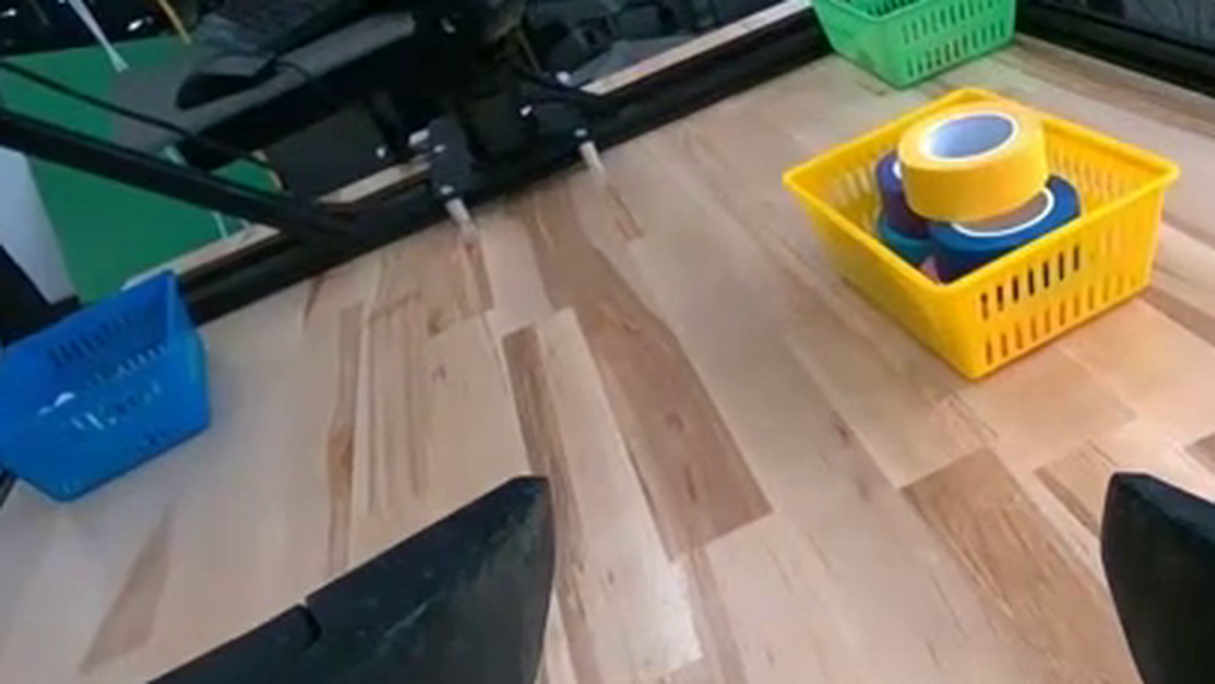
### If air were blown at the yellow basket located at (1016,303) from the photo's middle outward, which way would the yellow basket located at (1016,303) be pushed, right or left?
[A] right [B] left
A

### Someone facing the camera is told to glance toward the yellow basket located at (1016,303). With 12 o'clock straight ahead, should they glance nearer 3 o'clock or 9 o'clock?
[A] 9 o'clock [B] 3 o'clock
A

